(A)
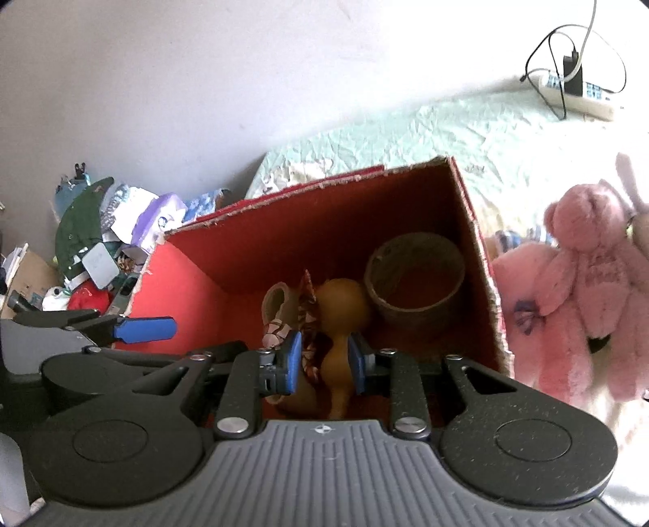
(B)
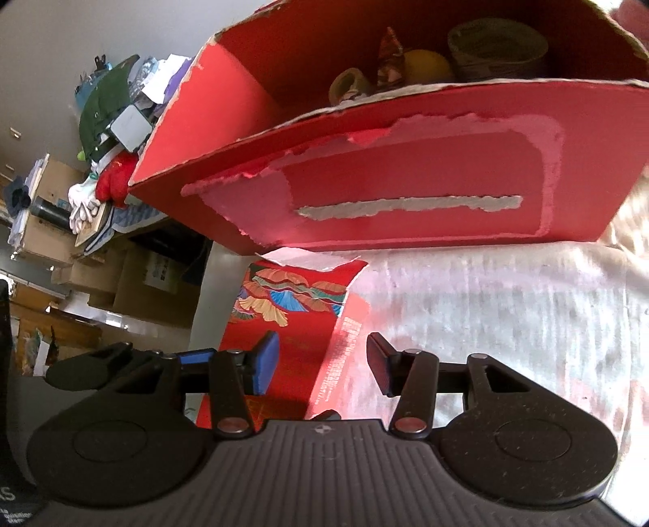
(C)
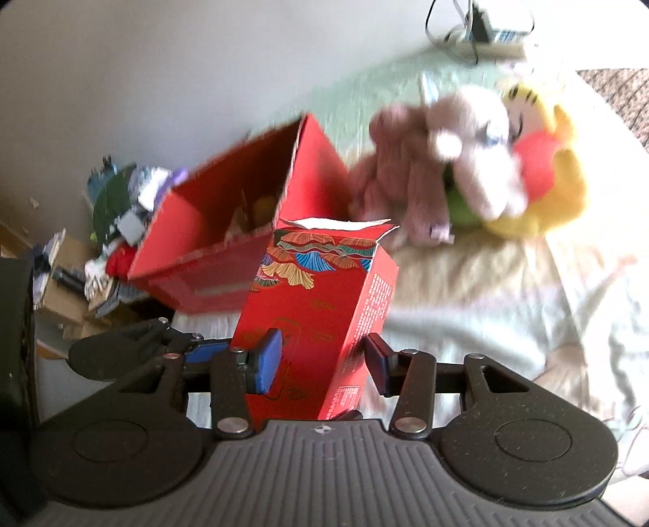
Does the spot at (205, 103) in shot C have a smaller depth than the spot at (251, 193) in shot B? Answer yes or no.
no
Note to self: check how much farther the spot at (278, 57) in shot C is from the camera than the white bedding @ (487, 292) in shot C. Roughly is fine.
approx. 368 millimetres
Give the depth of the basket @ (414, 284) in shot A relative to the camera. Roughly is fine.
approx. 284 millimetres
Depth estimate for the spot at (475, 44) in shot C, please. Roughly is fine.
approx. 442 millimetres
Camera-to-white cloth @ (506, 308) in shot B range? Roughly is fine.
approx. 161 millimetres
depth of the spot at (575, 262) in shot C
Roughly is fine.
approx. 209 millimetres
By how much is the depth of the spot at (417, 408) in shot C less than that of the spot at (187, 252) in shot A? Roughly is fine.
263 millimetres
